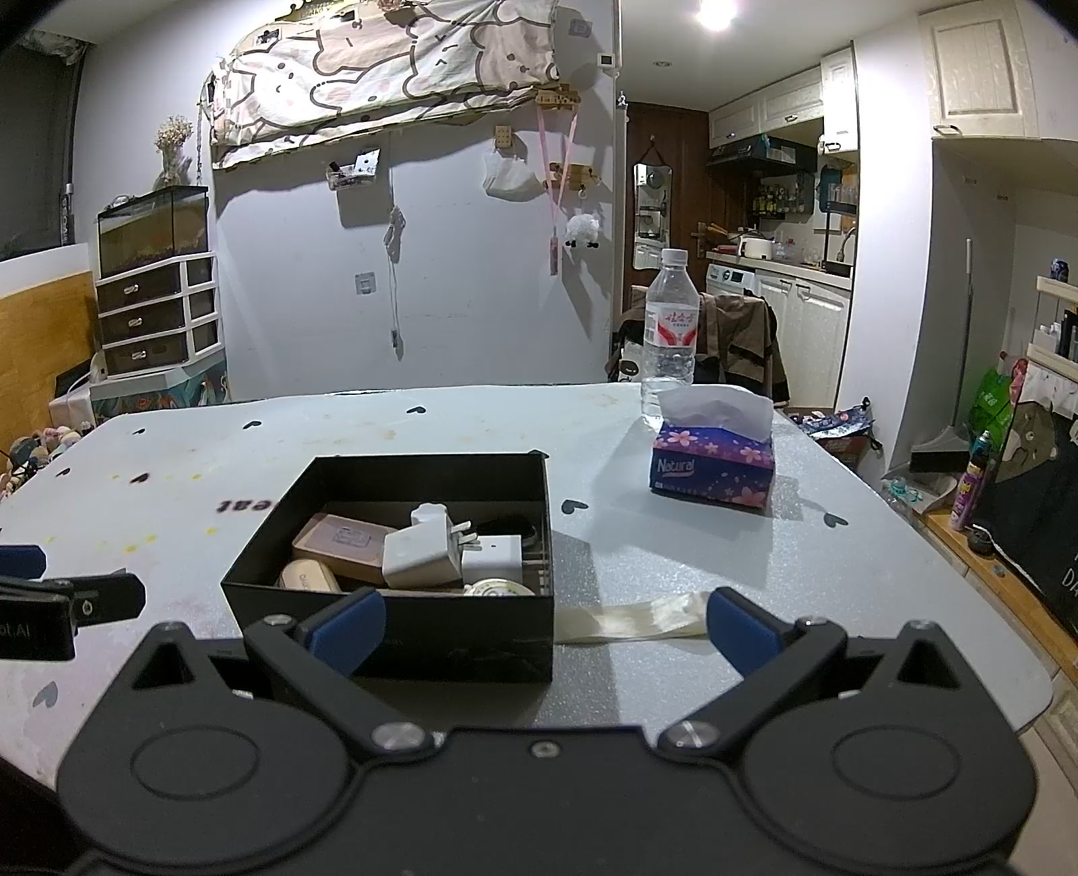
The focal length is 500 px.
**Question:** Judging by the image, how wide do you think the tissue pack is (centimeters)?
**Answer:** 6.7 cm

